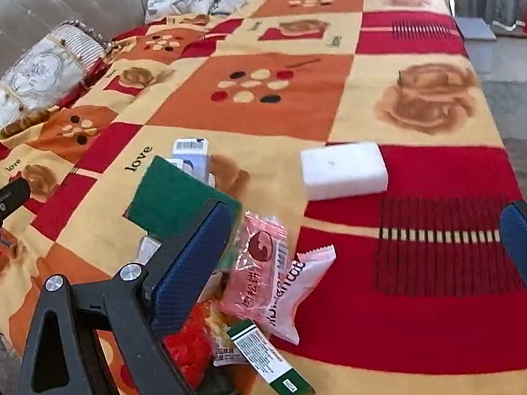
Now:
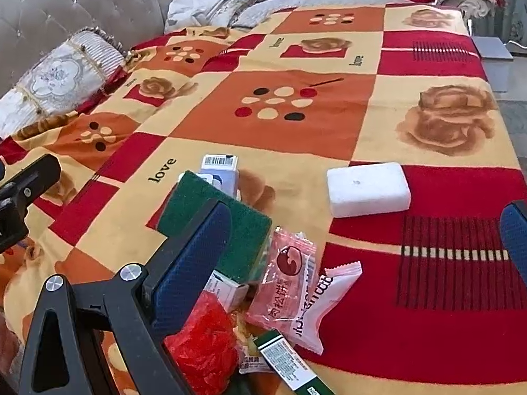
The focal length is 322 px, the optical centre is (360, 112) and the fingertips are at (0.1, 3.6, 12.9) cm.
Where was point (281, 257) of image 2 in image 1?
[252, 243]
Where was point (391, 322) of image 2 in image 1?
[369, 309]
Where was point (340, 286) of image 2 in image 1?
[313, 272]
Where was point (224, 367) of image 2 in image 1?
[198, 360]
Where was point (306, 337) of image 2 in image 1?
[281, 326]
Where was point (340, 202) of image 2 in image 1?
[313, 183]
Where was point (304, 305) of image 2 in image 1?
[277, 293]
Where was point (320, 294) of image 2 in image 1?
[292, 280]
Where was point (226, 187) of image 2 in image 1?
[197, 171]
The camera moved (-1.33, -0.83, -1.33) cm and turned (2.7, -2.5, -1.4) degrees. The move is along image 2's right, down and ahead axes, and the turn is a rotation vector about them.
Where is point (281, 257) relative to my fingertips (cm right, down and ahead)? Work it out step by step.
Match in image 1: (252, 243)
Lens distortion: too large to triangulate
Depth by eye ≈ 25.1 cm
Right of the camera ≈ -6.8 cm
Down from the camera ≈ 12.5 cm
From the fingertips = (right, down, depth) - fingertips = (-6.8, 12.5, 25.1) - (0.1, 3.6, 12.9) = (-6.9, 8.9, 12.2) cm
Would closing now pinch that exact spot? no
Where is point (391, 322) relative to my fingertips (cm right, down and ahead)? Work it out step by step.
Match in image 1: (369, 309)
Lens distortion: too large to triangulate
Depth by eye ≈ 23.7 cm
Right of the camera ≈ 2.7 cm
Down from the camera ≈ 18.4 cm
From the fingertips = (right, down, depth) - fingertips = (2.7, 18.4, 23.7) - (0.1, 3.6, 12.9) = (2.6, 14.8, 10.8) cm
Would closing now pinch that exact spot? no
